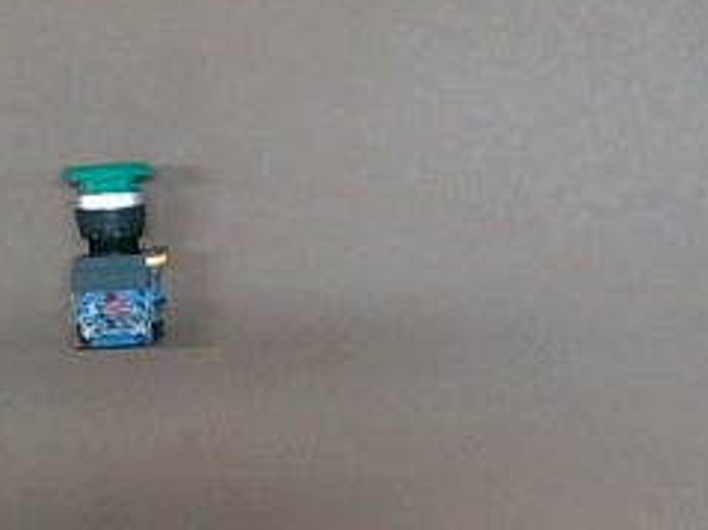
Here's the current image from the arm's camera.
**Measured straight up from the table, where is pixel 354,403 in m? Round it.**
0.00 m

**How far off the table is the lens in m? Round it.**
0.50 m

